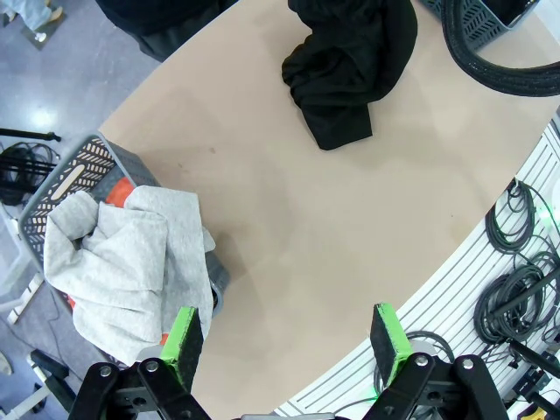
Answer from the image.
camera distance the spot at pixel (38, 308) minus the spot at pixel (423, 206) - 90.7 cm
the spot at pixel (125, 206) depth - 38.1 cm
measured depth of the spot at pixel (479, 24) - 40.6 cm
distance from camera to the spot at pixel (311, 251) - 49.9 cm
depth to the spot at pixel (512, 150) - 48.8 cm
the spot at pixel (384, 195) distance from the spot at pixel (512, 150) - 29.8 cm
